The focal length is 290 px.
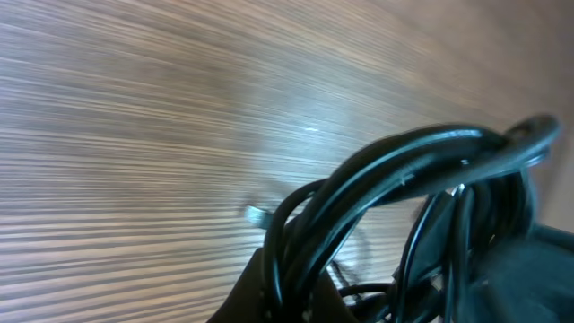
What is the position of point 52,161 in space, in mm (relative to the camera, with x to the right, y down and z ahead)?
(-126, -1, 154)

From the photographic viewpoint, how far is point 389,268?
1.166ft

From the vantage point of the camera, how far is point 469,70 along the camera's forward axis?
1.098 ft

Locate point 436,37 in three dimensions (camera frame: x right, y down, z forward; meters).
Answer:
(0.150, -0.126, 0.290)

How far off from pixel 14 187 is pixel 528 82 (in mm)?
579

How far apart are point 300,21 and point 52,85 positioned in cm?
15.7

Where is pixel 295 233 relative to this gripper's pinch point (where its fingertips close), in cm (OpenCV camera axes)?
(0.3, -1.3, -1.2)

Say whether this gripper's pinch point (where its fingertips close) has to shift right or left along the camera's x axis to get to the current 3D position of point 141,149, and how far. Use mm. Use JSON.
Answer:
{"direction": "left", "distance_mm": 88}

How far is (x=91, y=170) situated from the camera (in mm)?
165

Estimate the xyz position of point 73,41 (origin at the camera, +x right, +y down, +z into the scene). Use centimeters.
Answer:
(-10.9, -6.2, 14.7)

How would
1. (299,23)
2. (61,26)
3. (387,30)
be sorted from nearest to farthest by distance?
(61,26)
(299,23)
(387,30)

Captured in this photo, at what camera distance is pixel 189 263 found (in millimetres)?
212

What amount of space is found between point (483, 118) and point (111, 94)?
0.419 meters

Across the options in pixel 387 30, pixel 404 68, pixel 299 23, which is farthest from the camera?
pixel 404 68

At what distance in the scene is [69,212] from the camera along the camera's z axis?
0.540 feet

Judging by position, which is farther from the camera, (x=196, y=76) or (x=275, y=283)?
(x=196, y=76)

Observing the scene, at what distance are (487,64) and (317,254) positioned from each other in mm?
388

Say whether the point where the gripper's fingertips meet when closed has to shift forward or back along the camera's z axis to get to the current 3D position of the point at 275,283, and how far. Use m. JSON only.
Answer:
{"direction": "back", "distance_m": 0.020}

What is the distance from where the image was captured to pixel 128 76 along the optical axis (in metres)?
0.163

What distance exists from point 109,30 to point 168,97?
44mm

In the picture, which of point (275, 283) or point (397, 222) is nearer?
point (275, 283)

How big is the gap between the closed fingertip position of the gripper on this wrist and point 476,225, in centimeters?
8.3

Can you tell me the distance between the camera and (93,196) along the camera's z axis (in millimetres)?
169

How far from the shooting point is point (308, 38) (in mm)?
216

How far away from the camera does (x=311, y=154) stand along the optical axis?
0.804ft

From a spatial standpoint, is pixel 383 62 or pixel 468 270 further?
pixel 383 62

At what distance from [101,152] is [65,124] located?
0.074 feet
